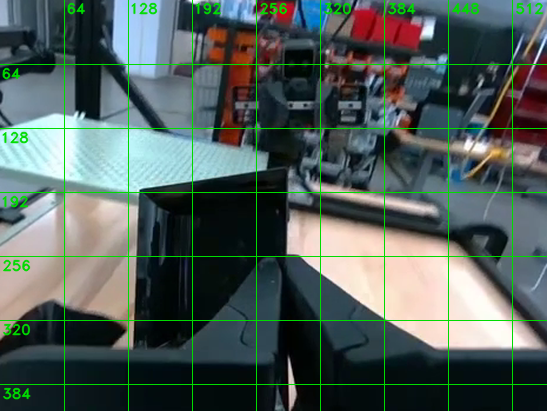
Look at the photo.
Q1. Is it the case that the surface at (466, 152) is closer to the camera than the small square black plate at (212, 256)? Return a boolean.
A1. False

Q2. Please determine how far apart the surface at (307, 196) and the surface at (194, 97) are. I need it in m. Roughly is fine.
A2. 2.2 m.

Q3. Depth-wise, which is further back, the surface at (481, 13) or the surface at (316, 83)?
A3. The surface at (481, 13).

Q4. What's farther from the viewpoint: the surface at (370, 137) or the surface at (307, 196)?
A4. The surface at (370, 137).

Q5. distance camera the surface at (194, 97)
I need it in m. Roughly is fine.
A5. 2.7 m.

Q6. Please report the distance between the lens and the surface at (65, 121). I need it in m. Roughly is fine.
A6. 0.5 m.

